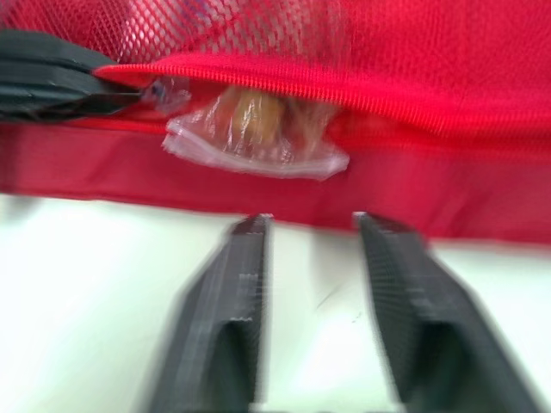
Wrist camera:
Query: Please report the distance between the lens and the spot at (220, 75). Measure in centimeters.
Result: 10.4 cm.
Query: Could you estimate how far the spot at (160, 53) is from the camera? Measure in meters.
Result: Estimated at 0.131 m.
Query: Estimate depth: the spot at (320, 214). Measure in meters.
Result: Roughly 0.112 m.
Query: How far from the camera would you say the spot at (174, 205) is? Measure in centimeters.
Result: Looks like 13.0 cm.
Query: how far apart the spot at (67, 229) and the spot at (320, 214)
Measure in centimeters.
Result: Roughly 10.5 cm.
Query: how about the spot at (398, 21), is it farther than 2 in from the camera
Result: Yes.
